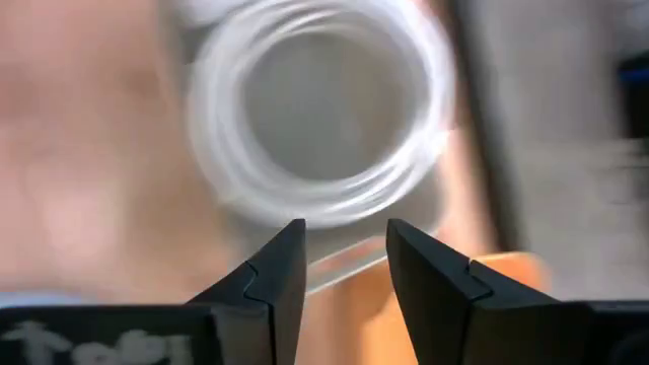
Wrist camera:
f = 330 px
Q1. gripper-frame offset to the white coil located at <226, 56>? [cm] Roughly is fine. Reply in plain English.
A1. 8cm left, 6cm up and 14cm forward from the fingertips.

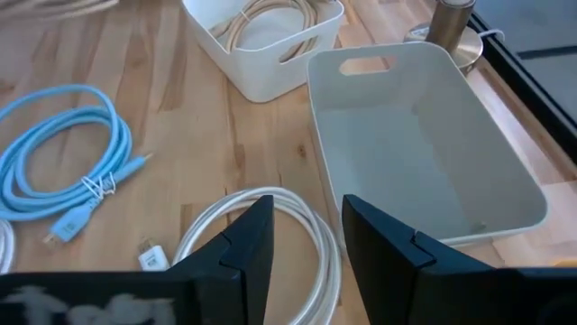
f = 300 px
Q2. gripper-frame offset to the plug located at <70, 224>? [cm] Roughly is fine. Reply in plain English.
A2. 20cm left, 9cm down and 13cm forward from the fingertips.

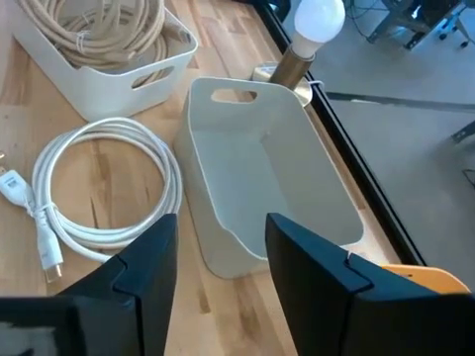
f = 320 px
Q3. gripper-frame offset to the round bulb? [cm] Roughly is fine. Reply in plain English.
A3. 13cm right, 10cm up and 32cm forward from the fingertips.

